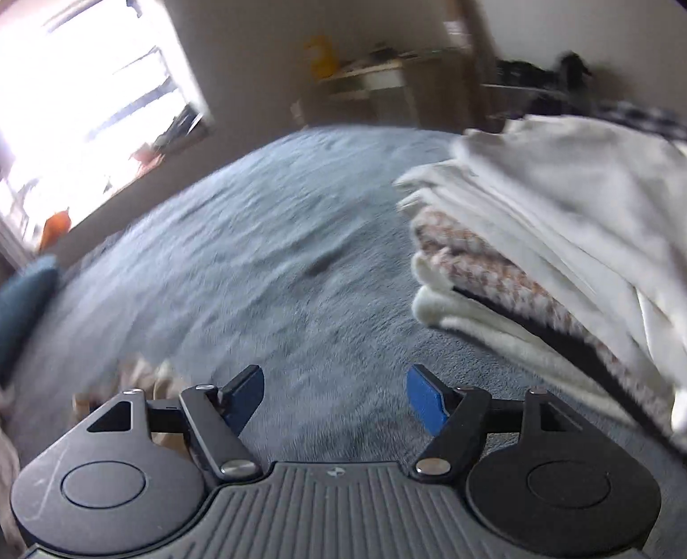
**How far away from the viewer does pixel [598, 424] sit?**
approx. 176 mm

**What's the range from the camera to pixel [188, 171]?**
approx. 1765 mm

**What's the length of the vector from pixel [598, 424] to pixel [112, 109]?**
approx. 2981 mm

